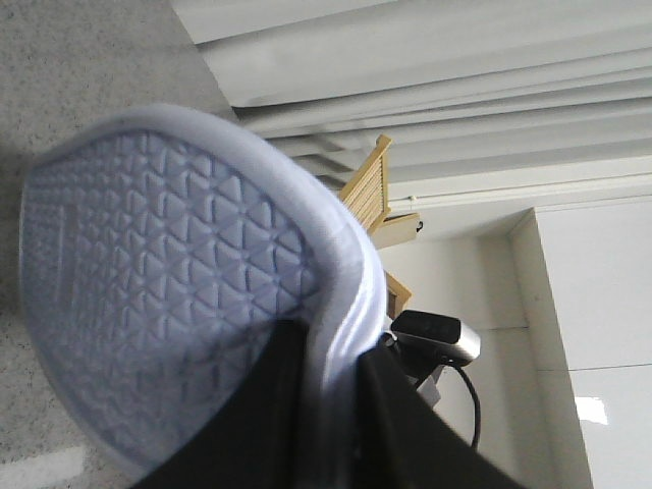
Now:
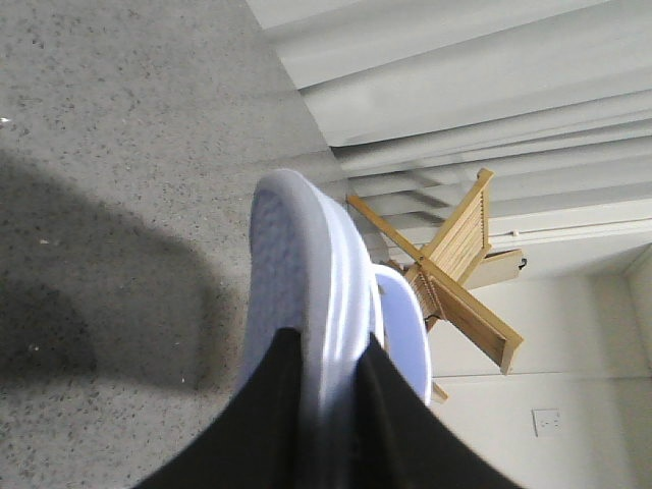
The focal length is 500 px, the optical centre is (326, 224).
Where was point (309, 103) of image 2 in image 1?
[207, 59]
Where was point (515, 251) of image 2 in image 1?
[413, 214]
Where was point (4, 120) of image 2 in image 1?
out of view
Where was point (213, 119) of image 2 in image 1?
[92, 69]
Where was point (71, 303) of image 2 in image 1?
out of view
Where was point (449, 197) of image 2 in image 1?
[352, 161]
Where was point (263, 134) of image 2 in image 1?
[153, 89]
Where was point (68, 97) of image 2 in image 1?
out of view
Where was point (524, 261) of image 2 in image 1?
[420, 224]
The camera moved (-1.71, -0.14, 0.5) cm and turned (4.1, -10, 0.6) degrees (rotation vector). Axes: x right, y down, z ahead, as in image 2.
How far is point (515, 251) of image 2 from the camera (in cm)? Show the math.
In image 1: (413, 214)
Lens distortion: small
With the camera's turn undone = (413, 214) rotated by (-4.1, 10, -0.6) degrees = (507, 249)
Disparity in x = 507 - 515 = -8 px, too small to triangulate
Depth by eye: about 146.3 cm
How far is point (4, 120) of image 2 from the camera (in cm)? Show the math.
In image 1: out of view, so can't triangulate
Depth by eye: about 24.2 cm
